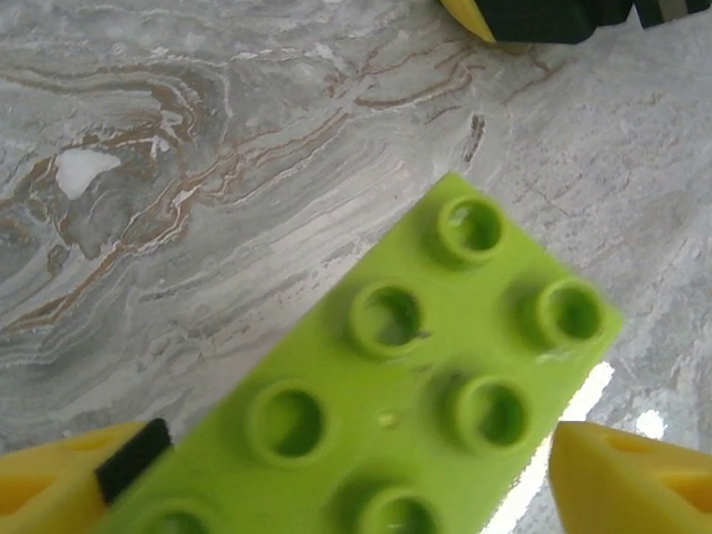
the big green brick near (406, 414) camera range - 6 cm
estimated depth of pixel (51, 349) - 15 cm
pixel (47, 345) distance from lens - 15 cm
